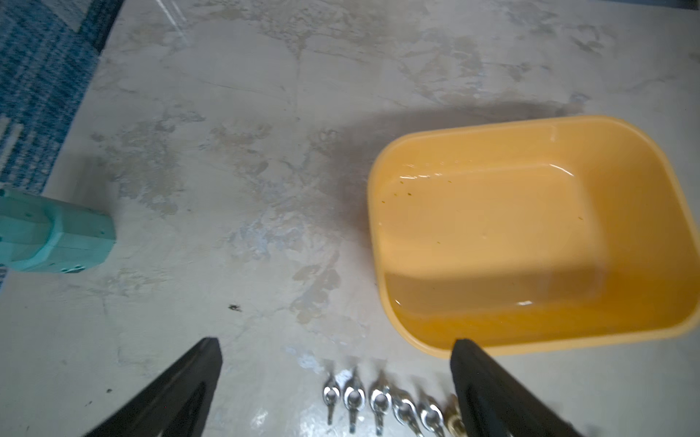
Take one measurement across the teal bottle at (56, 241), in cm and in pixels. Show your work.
True size: about 6.2 cm
Edge pixels: (55, 272), (58, 200)
Size in pixels = sqrt((58 - 55)^2 + (272 - 200)^2) = 72 px
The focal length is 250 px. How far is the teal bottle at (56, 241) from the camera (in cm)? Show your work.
Distance = focal length * true size / size in pixels = 250 * 6.2 / 72 = 21.5 cm
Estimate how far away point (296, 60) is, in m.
0.30
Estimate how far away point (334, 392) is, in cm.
22.2
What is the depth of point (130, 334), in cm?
23.6
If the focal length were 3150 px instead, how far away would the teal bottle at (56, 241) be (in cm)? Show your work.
Distance = focal length * true size / size in pixels = 3150 * 6.2 / 72 = 271.2 cm
